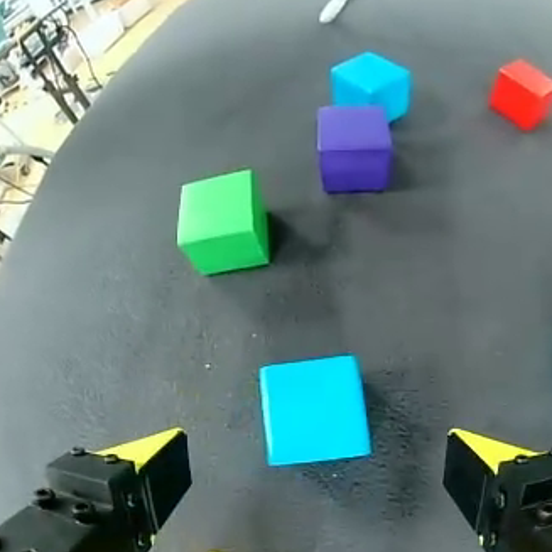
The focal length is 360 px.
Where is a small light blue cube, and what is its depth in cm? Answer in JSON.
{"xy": [313, 399], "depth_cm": 9.9}
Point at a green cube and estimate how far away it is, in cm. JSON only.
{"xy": [223, 237], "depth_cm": 12.4}
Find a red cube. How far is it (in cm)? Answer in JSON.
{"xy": [524, 95], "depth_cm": 15.3}
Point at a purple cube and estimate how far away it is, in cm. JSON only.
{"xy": [355, 146], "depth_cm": 13.3}
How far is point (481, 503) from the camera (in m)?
0.07
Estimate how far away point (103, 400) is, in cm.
13.3
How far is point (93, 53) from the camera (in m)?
1.67
